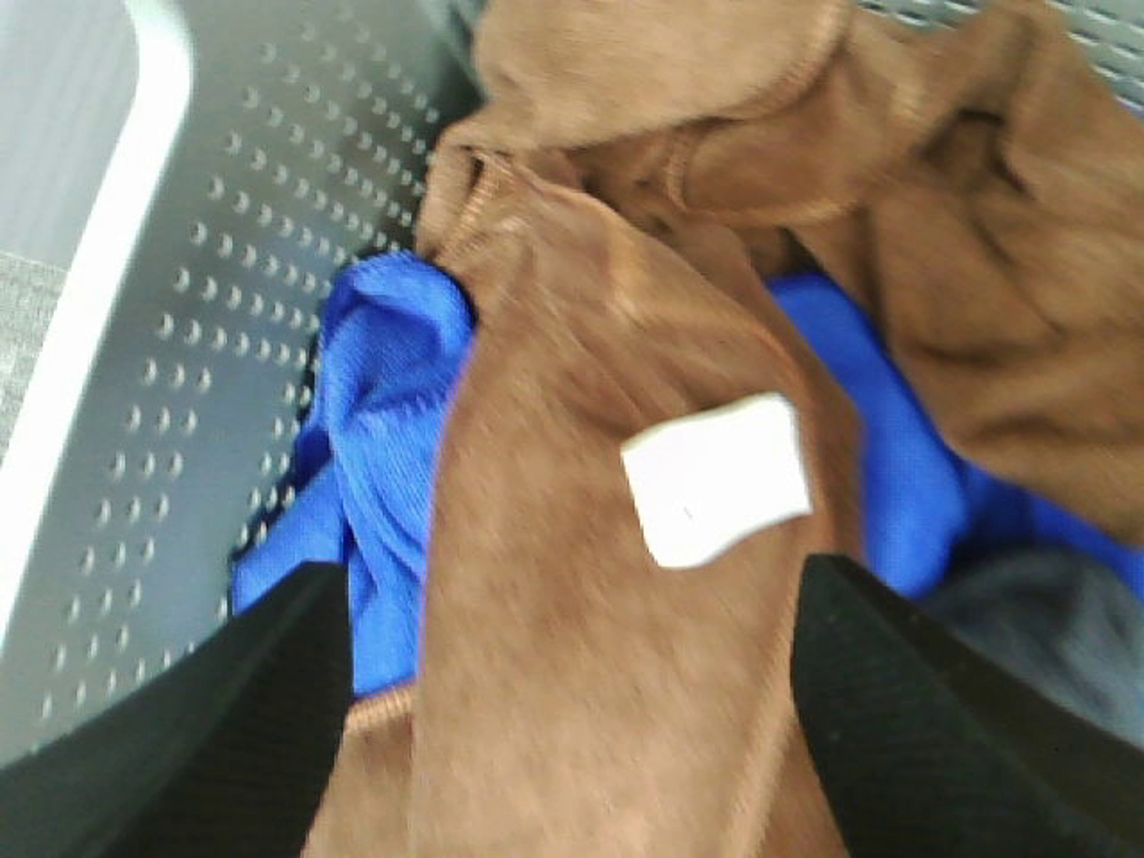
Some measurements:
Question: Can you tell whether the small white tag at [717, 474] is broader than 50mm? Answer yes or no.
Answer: no

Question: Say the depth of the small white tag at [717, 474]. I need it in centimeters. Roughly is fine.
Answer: 17cm

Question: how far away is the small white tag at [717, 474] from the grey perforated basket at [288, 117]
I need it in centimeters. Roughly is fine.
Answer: 13cm

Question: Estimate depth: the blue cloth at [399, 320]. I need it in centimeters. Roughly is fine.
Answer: 25cm

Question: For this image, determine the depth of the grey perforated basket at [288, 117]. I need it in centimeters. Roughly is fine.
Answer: 20cm

